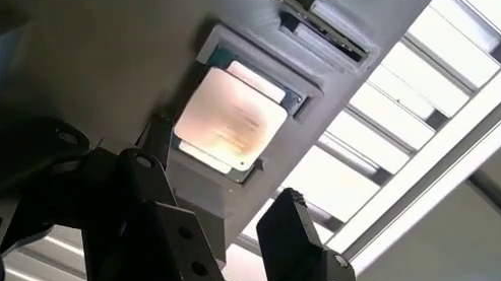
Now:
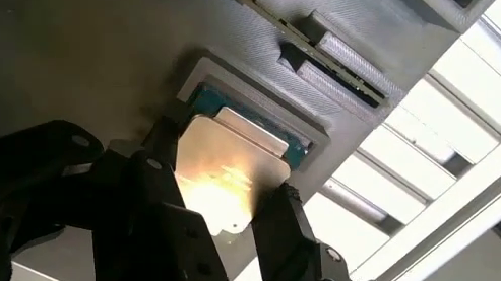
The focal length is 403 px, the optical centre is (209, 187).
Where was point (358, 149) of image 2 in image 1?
[348, 105]
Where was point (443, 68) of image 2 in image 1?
[418, 33]
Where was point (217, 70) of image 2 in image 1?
[229, 35]
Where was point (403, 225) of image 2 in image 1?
[392, 175]
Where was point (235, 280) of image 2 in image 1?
[245, 228]
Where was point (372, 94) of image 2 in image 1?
[356, 49]
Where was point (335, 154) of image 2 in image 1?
[328, 107]
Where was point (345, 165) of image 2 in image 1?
[337, 120]
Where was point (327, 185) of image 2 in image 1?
[323, 140]
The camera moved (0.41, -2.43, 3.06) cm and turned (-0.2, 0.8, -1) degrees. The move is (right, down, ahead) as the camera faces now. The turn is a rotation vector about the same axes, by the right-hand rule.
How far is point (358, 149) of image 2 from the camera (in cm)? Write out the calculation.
In image 1: (348, 105)
Lens distortion: small
Without the rotation = (348, 105) rotated by (0.2, -0.8, 1) degrees = (343, 106)
Disparity in y = 106 − 149 = -43 px
Pixels from centre = 106 − 187 = -81 px
Depth = (focal length × move down − pixels from centre × move ahead) / disparity = (403 × (-2.43) − (-81) × 3.06) / (-43) = (-979.29 − (-247.86)) / (-43) = -731.43 / (-43) = 17.0 cm
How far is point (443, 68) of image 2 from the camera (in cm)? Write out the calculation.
In image 1: (418, 33)
Lens distortion: small
Without the rotation = (418, 33) rotated by (0.2, -0.8, 1) degrees = (414, 36)
Disparity in y = 36 − 68 = -32 px
Pixels from centre = 36 − 187 = -151 px
Depth = (focal length × move down − pixels from centre × move ahead) / disparity = (403 × (-2.43) − (-151) × 3.06) / (-32) = (-979.29 − (-462.06)) / (-32) = -517.23 / (-32) = 16.2 cm
